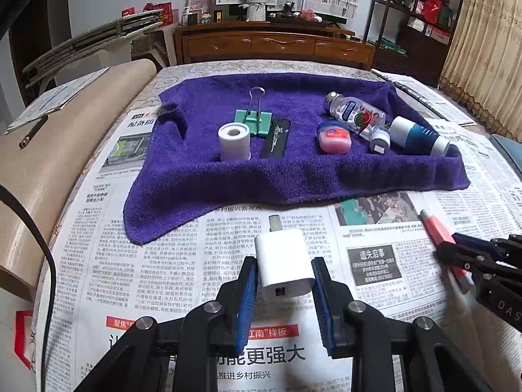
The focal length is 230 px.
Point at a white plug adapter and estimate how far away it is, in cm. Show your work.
Pixel: (286, 273)
Edge pixels: (257, 260), (307, 252)
Apparent size = sqrt((307 - 257)**2 + (260 - 252)**2) = 51 px
Real size ~ 2.4 cm
Distance = focal length * real size / apparent size = 230 * 2.4 / 51 = 10.8 cm
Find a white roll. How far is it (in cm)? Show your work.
Pixel: (234, 135)
Edge pixels: (219, 142), (249, 141)
Apparent size = sqrt((249 - 219)**2 + (142 - 141)**2) = 30 px
Real size ~ 2.7 cm
Distance = focal length * real size / apparent size = 230 * 2.7 / 30 = 20.7 cm
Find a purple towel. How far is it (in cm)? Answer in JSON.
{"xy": [182, 181], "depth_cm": 15.6}
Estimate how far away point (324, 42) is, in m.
1.645
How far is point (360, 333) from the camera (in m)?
0.066
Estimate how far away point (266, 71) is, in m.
0.404
